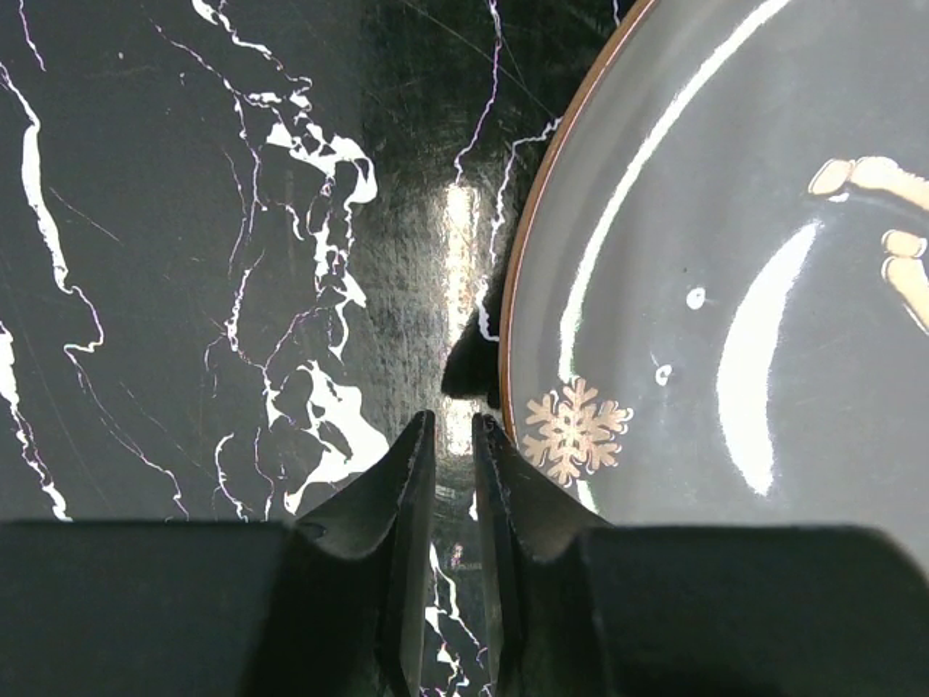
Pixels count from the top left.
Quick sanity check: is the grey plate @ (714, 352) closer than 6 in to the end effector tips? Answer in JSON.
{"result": true}

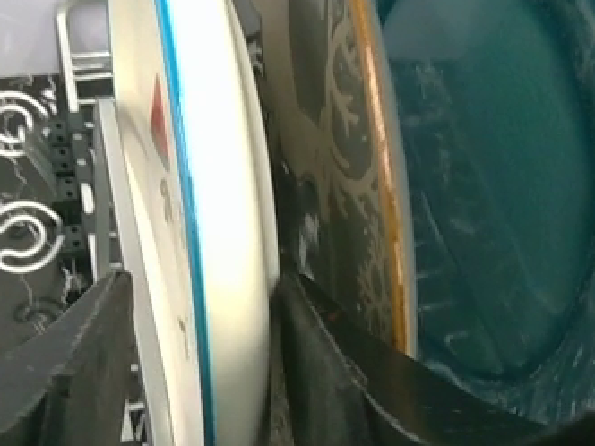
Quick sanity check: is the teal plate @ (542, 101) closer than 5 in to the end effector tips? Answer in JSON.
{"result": true}

